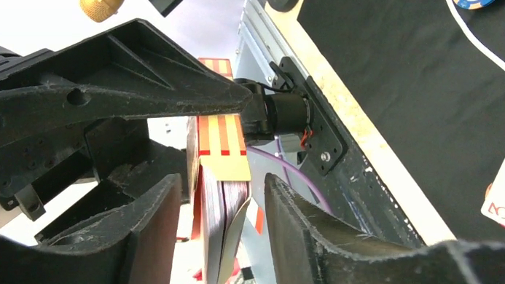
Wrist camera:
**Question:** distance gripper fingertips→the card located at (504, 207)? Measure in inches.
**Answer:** 9.2

